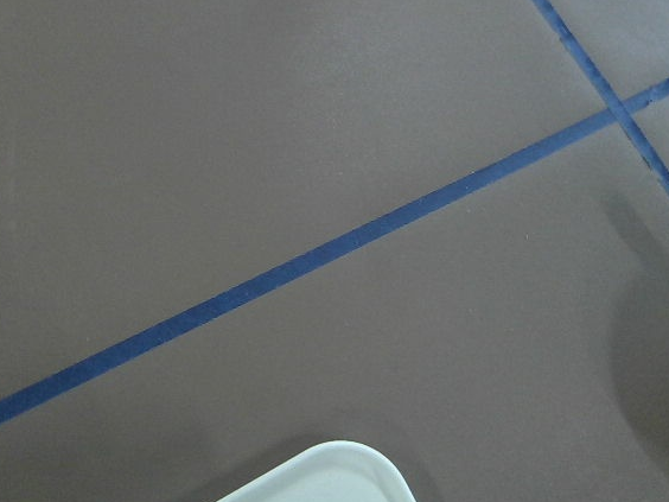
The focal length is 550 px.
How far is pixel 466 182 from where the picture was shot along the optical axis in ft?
1.013

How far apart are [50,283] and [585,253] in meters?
0.280

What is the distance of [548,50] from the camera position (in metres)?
0.340

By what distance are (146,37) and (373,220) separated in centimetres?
16.3

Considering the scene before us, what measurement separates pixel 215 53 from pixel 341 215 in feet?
0.383

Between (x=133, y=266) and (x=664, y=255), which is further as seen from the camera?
(x=664, y=255)

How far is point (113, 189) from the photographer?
280 millimetres

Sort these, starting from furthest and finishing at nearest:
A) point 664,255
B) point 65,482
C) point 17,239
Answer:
point 664,255 > point 17,239 > point 65,482

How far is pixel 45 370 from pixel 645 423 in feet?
0.977

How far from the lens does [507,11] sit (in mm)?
344

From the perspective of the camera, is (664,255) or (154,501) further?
(664,255)

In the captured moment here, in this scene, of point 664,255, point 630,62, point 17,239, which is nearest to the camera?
point 17,239

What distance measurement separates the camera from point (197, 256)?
27.7cm

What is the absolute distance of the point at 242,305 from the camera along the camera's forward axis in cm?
27.4

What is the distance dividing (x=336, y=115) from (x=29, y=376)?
20.3cm

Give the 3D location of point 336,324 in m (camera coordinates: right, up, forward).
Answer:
(0.001, -0.037, 0.278)

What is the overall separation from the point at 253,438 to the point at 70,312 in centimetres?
10.6

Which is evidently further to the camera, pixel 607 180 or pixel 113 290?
pixel 607 180

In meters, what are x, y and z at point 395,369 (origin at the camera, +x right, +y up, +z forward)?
(0.030, -0.059, 0.277)

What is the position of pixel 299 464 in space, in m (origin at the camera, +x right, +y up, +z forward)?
(-0.016, -0.099, 0.256)

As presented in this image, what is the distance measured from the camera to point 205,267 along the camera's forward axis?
277 mm

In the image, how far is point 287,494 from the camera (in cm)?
25.3

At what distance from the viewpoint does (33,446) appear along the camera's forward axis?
24.5 cm
